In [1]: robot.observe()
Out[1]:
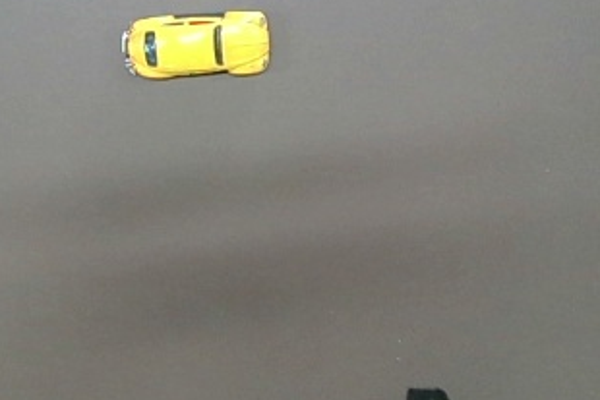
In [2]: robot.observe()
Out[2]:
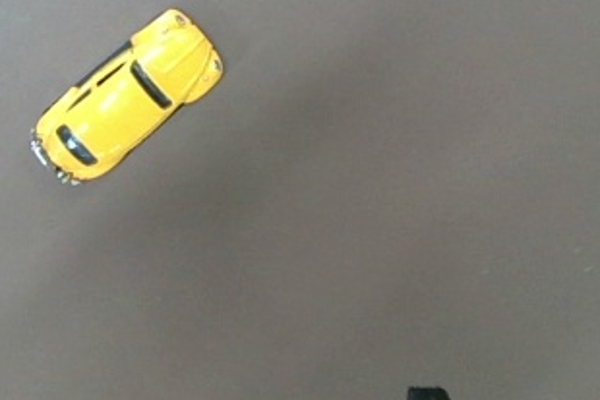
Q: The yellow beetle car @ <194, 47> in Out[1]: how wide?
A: 4.5cm
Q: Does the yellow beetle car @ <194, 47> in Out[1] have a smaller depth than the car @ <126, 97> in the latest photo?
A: No
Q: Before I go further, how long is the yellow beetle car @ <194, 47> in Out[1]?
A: 11.0cm
